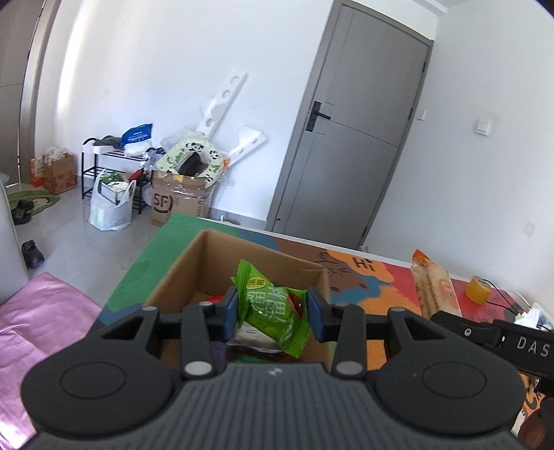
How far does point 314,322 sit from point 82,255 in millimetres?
1631

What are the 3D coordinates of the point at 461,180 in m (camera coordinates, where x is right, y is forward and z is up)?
(1.016, 1.108, 0.280)

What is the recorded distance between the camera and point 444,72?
126.3 cm

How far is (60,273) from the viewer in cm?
106.0

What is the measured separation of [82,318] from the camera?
1.536 feet

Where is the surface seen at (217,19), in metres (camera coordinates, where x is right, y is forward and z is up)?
(-0.402, 1.346, 1.518)

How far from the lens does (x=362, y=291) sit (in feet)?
1.498

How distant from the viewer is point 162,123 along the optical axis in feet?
5.549

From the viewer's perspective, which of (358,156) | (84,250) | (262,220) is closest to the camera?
(84,250)

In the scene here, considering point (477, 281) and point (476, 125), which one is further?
point (476, 125)

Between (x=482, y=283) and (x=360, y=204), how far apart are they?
5.011ft

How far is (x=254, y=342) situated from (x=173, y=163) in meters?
1.503

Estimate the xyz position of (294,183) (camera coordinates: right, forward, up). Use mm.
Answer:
(156, 1937, 366)

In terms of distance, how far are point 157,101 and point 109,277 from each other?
1293mm

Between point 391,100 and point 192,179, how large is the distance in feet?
5.130

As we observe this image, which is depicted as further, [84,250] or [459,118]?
[84,250]

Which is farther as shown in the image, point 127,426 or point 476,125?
point 476,125

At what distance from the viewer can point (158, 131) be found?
1718 millimetres

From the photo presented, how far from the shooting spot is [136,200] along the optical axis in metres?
1.765

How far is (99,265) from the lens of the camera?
1239mm

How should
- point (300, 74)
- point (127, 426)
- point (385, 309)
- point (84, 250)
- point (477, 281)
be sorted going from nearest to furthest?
point (127, 426)
point (385, 309)
point (477, 281)
point (84, 250)
point (300, 74)

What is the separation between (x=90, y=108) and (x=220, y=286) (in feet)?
7.337

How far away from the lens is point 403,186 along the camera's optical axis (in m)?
1.707
